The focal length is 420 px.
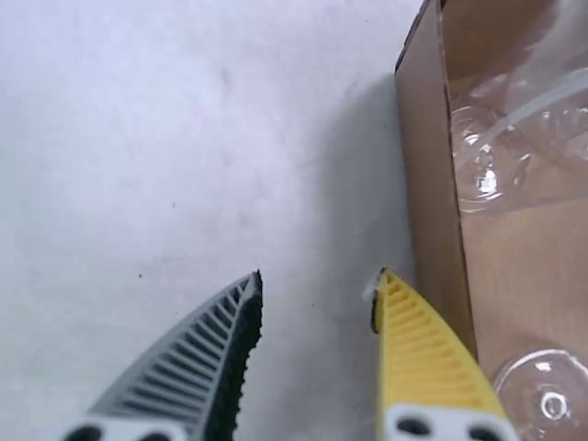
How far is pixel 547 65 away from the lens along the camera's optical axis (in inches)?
6.11

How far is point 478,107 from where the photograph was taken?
158mm

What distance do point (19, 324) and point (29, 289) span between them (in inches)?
0.53

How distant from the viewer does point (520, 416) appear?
149 millimetres

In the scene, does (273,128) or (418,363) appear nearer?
(418,363)

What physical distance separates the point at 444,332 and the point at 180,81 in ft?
0.417

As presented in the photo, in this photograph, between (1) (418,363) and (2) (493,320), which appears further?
(2) (493,320)

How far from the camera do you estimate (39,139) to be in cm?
16.0

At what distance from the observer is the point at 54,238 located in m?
0.158

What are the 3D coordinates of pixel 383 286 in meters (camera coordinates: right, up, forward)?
(0.029, -0.021, 0.125)

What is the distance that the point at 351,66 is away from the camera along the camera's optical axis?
0.162 metres

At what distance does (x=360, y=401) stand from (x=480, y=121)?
0.374 feet

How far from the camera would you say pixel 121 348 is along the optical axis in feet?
0.516

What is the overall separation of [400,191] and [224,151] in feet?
0.227

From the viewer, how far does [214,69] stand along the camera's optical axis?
0.162 metres

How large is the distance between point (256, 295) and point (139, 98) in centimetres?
9.2

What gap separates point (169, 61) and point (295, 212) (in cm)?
7.6

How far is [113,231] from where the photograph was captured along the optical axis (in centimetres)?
15.9

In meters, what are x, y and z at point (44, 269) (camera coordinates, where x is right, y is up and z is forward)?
(-0.091, -0.020, 0.158)

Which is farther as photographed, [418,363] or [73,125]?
[73,125]

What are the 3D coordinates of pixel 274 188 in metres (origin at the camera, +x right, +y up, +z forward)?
(-0.004, 0.011, 0.160)
